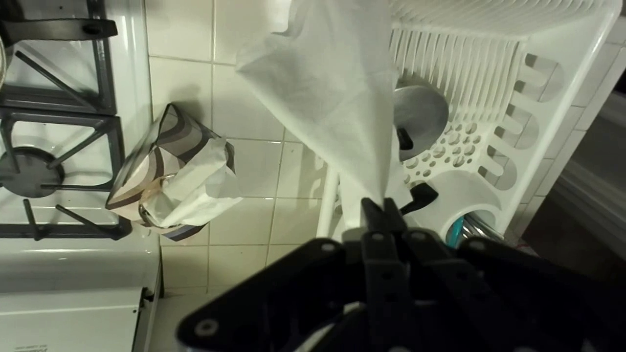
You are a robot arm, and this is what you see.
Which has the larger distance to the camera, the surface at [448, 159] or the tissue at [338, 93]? surface at [448, 159]
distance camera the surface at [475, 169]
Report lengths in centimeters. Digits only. 66.5
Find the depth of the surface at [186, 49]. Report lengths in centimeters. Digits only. 48.1
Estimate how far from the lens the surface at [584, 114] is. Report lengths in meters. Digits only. 0.658
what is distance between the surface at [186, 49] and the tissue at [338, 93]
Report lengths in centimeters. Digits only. 37.9
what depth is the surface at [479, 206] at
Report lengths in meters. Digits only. 0.613
